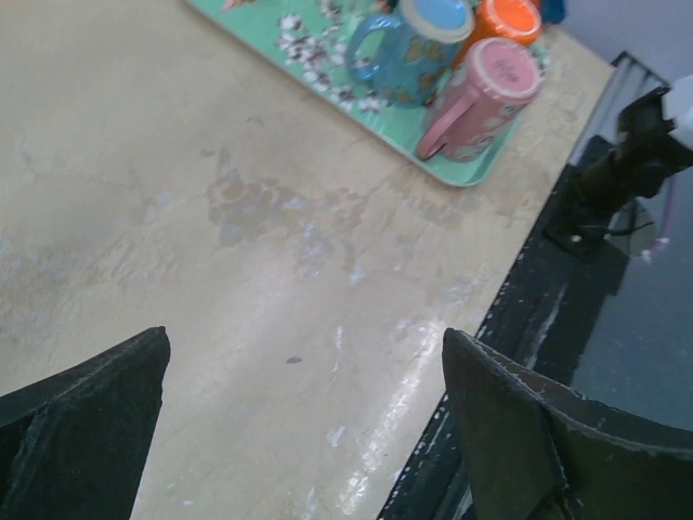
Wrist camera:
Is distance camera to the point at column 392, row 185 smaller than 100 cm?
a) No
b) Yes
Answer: b)
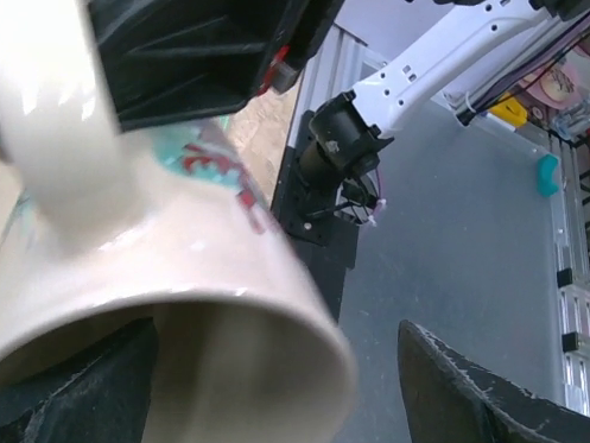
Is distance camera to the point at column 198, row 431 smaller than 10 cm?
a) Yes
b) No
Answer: b)
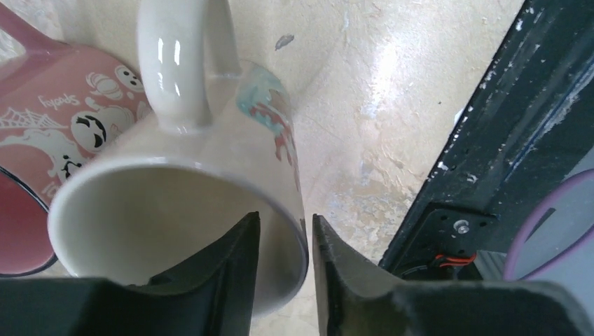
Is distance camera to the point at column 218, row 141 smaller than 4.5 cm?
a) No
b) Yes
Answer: a)
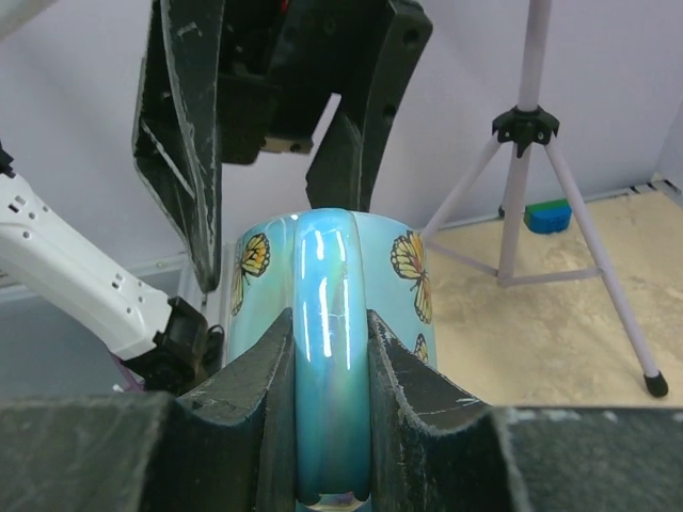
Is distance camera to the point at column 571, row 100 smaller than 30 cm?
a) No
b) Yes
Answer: a)
